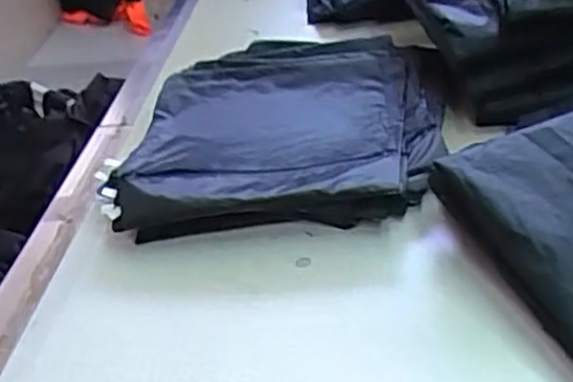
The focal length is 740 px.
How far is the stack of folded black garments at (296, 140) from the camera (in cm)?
85.0
